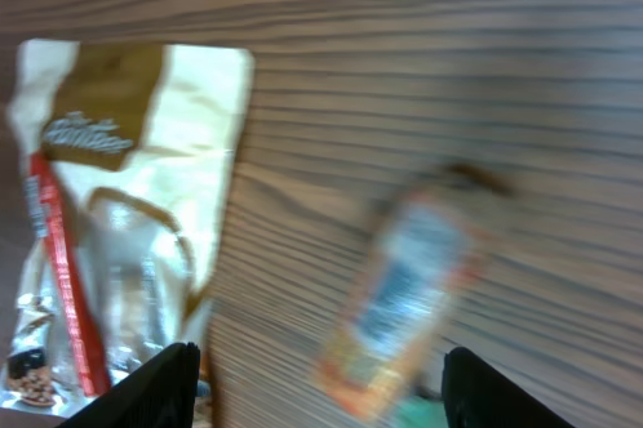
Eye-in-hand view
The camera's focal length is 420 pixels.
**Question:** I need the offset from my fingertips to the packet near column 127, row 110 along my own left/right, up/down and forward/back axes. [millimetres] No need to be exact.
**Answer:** 93 millimeters left / 34 millimeters up / 127 millimeters forward

